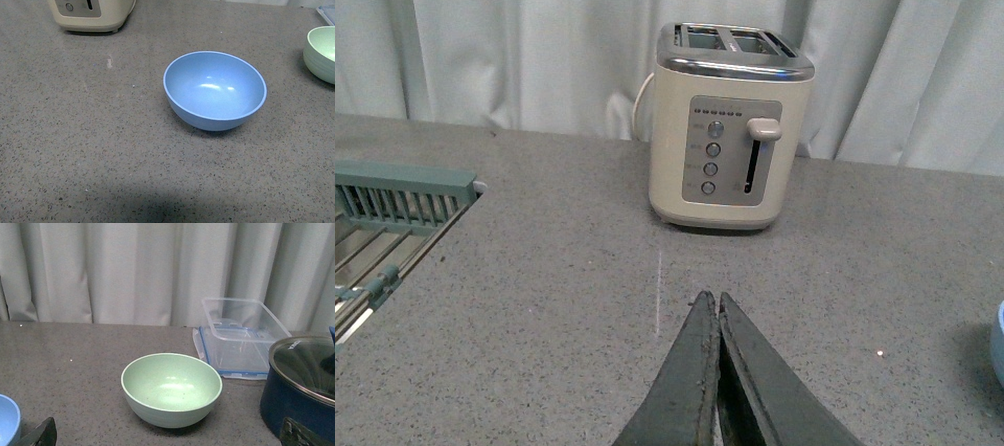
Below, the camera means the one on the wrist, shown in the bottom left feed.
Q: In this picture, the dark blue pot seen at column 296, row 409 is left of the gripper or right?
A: right
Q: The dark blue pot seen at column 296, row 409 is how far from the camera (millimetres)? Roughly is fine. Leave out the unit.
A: 312
